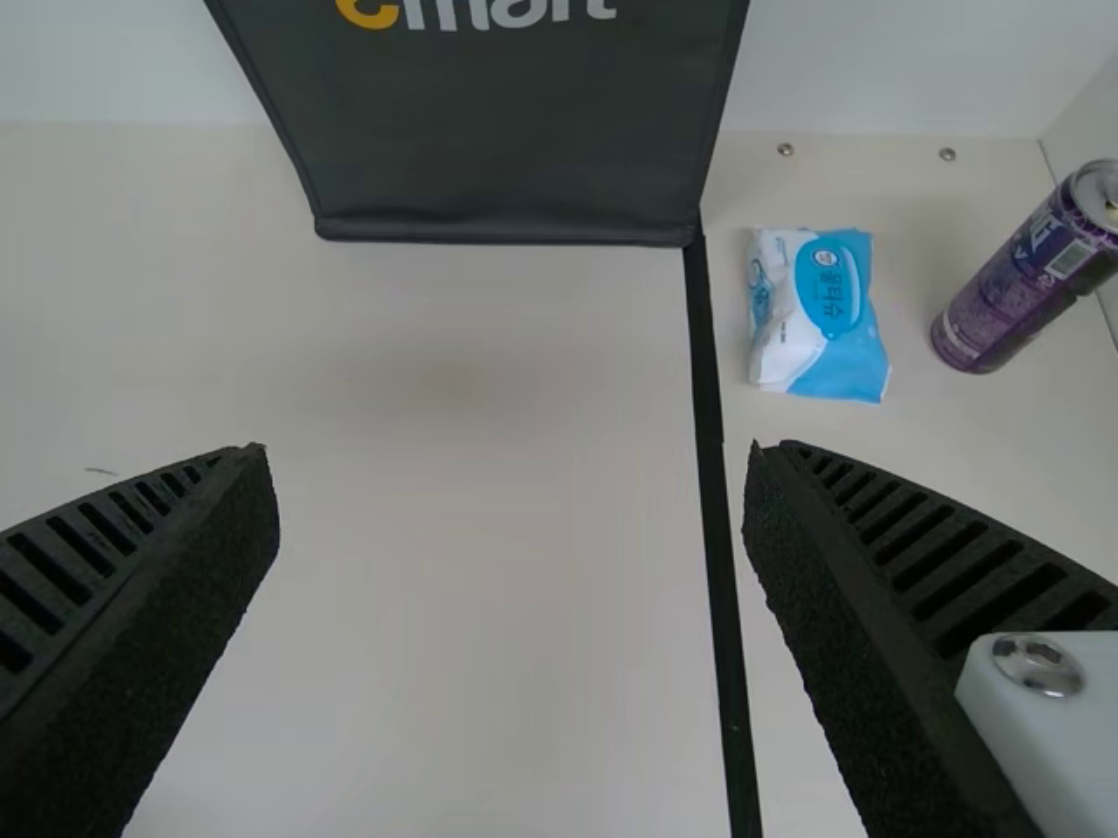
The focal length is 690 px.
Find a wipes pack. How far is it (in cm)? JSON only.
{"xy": [816, 339], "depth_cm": 44.8}
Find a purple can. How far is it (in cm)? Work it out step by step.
Location: (1061, 254)
Edge pixels: (1009, 241), (1073, 301)
Apparent size = sqrt((1073 - 1009)**2 + (301 - 241)**2) = 88 px
Actual size ~ 5.0 cm
Depth = focal length * actual size / apparent size = 690 * 5.0 / 88 = 39.2 cm
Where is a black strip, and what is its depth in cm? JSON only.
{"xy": [743, 798], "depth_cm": 38.1}
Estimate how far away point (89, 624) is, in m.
0.071
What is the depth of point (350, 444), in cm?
46.9
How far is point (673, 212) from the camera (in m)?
0.521
